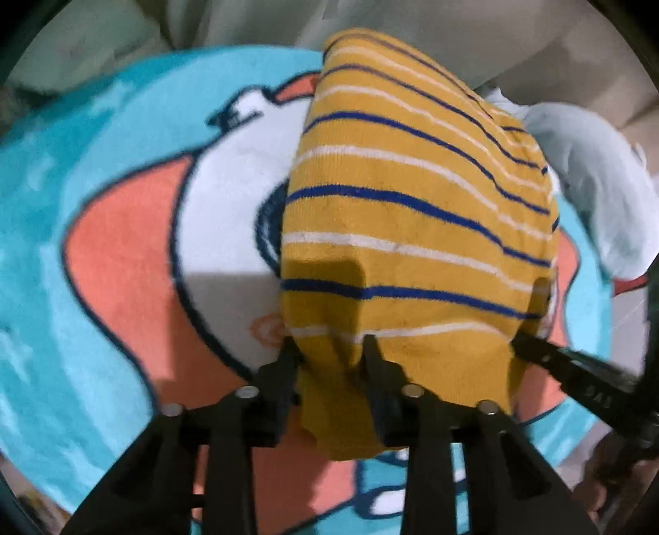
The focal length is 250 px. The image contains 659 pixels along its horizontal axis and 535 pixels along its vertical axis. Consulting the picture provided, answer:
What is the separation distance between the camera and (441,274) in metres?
0.119

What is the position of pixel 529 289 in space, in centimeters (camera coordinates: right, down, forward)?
(15.8, 1.0, 15.3)

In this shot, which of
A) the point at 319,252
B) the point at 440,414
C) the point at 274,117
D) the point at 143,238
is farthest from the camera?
the point at 274,117

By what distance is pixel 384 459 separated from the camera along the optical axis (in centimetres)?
13.5

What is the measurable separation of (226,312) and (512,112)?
452 millimetres

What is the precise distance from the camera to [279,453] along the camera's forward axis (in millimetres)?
123

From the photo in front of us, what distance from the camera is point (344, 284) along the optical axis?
10.5cm

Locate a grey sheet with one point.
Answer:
(453, 37)

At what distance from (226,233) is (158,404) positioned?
4.47 inches

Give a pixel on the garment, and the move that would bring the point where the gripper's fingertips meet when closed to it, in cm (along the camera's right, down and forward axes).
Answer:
[412, 226], offset (3.9, -5.8, -1.8)

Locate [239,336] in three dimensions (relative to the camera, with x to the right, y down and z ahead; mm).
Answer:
(-49, 33, 131)

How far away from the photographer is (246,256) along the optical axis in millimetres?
139

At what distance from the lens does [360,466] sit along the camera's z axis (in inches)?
5.19

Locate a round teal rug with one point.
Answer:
(82, 205)

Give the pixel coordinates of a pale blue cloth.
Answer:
[589, 185]

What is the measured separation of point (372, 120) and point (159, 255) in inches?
5.60

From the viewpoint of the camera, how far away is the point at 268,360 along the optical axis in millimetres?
132

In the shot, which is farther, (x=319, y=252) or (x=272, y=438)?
(x=319, y=252)

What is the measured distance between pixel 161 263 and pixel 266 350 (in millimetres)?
82

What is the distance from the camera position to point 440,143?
123 millimetres

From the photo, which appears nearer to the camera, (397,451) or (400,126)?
(400,126)
